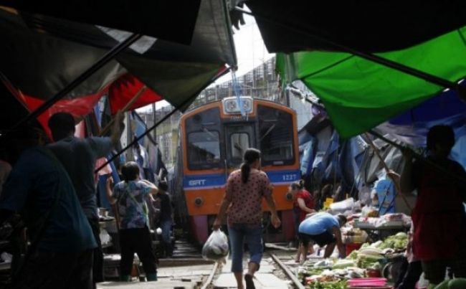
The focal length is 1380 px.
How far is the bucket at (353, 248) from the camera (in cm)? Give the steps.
Edges: (345, 253), (362, 243)
Actual span ≈ 33.7 cm
Span in pixels = √((362 - 345)² + (253 - 243)²) = 20 px
Depth = focal length · actual span / span in pixels = 1380 · 33.7 / 20 = 2325.3 cm
